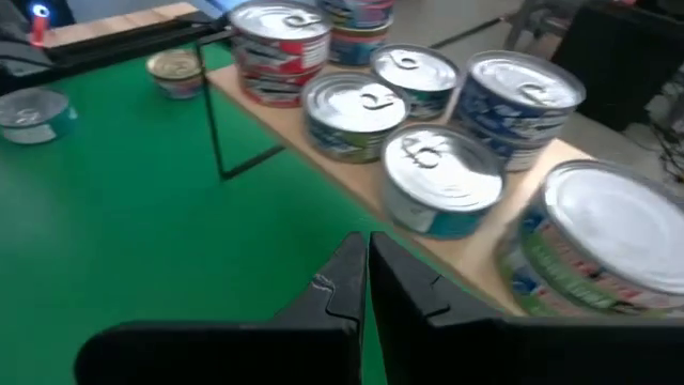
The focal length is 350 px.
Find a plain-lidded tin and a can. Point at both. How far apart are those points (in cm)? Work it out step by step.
Plain-lidded tin: at (355, 108), depth: about 26.7 cm
Can: at (445, 176), depth: about 22.6 cm
Offset in the image plane: about 7.8 cm
Depth offset = 26.7 - 22.6 = 4.1 cm
Distance = sqrt(offset in the image plane^2 + depth offset^2) = sqrt(7.8^2 + 4.1^2) = 8.8 cm
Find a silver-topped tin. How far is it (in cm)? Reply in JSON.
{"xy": [602, 225], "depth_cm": 17.4}
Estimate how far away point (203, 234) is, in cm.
38.6
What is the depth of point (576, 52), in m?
2.069
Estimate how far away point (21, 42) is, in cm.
51.6
